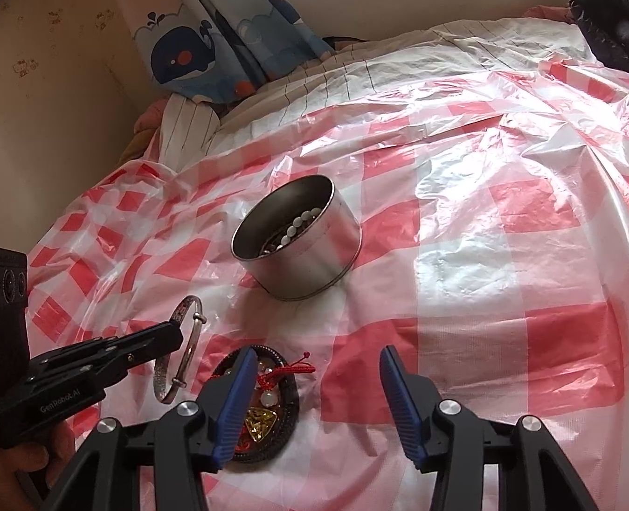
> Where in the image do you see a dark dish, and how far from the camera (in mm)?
(287, 407), 149 millimeters
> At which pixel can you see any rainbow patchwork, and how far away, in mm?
Can't see any rainbow patchwork.
